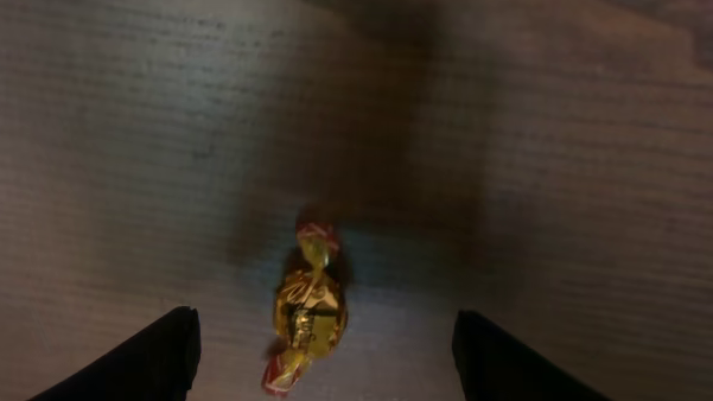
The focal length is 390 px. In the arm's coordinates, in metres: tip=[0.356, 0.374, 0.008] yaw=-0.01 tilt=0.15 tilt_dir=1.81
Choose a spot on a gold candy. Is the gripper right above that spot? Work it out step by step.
Gold candy: pixel (307, 306)
Spot straight below the gripper: (333, 295)
Offset right in the image ≈ -0.007 m
Offset up in the image ≈ -0.003 m
Image right, in the arm's axes = (cos(yaw), sin(yaw)) = (cos(-0.01), sin(-0.01)) = (1.000, -0.010)
Image up, in the arm's axes = (-sin(yaw), cos(yaw)) = (0.010, 1.000)
Move = offset right · image right + offset up · image up = -0.007 · (1.000, -0.010) + (-0.003) · (0.010, 1.000) = (-0.007, -0.003) m
Target = tip + move = (0.356, 0.374) + (-0.007, -0.003) = (0.349, 0.371) m
Distance to move = √((-0.007)² + (-0.003)²) = 0.008 m
Lined up (within 0.02 m)? 0.008 < 0.02, so yes
